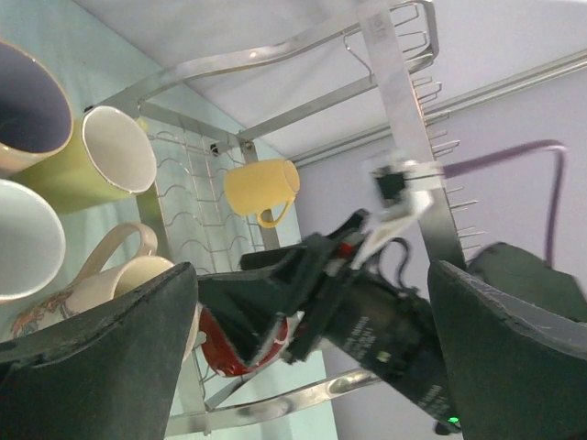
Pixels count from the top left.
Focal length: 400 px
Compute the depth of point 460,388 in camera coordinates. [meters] 0.114 meters from the camera.
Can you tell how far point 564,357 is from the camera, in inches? Its depth is about 2.5 inches.
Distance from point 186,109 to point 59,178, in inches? roughly 14.8 inches
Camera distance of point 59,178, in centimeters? I'd say 35.2 centimeters.
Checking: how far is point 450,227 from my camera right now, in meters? I'd estimate 0.345 meters.
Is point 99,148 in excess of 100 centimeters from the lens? no
